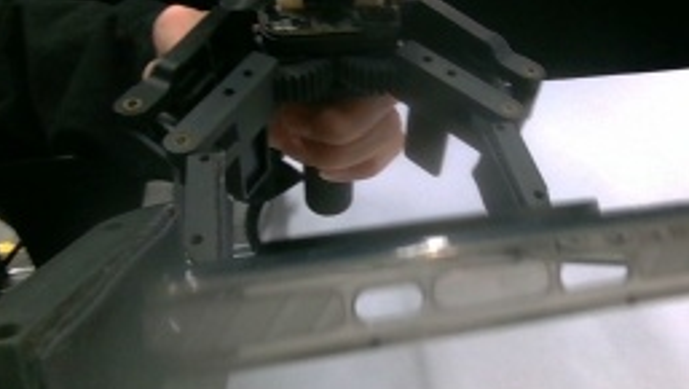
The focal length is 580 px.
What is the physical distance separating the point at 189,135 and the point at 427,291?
12.2 centimetres

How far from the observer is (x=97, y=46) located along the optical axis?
12.92 inches

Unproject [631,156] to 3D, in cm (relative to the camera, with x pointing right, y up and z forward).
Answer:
(20.0, 2.6, 38.6)

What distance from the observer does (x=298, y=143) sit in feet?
0.779

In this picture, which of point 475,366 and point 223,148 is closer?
point 223,148

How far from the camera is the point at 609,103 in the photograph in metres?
0.458

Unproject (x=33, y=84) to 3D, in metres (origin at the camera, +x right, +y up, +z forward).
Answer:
(-0.177, 0.063, 0.351)

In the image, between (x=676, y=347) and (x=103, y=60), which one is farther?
(x=103, y=60)

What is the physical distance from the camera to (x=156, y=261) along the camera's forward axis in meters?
0.076

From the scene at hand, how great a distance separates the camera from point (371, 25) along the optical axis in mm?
193

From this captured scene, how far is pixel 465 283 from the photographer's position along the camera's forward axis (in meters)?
0.061

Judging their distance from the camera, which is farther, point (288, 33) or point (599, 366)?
point (599, 366)

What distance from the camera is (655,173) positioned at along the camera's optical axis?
1.200 feet

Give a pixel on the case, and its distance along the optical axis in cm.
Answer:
(467, 274), 6.1 cm

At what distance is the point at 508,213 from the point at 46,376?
135 millimetres

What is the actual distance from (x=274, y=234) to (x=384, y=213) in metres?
0.069

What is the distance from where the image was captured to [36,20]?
14.30 inches
